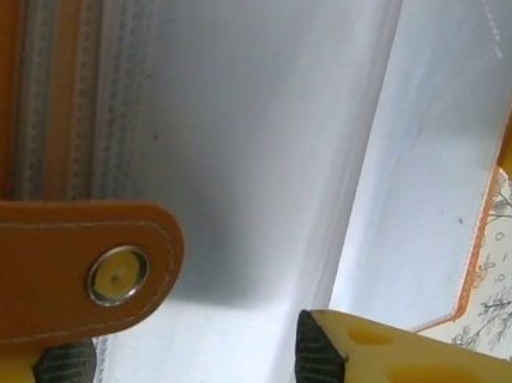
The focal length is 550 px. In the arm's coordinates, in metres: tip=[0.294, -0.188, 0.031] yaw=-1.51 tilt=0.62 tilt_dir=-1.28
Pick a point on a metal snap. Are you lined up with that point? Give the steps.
Metal snap: at (116, 278)
Where the gripper would land if lowered vertically: (166, 314)
Gap right in the image ≈ -0.015 m
Gap up in the image ≈ 0.019 m
Image right, in the arm's axes = (cos(yaw), sin(yaw)) = (cos(-1.51), sin(-1.51)) = (0.061, -0.998)
Image up, in the arm's axes = (-sin(yaw), cos(yaw)) = (0.998, 0.061)
Move = gap right × image right + gap up × image up = -0.015 × (0.061, -0.998) + 0.019 × (0.998, 0.061) = (0.018, 0.016) m
Goal = tip + move = (0.294, -0.188) + (0.018, 0.016) = (0.312, -0.172) m
Length of the move = √(0.018² + 0.016²) = 0.024 m
Lined up (within 0.02 m)? 0.024 ≥ 0.02, so no
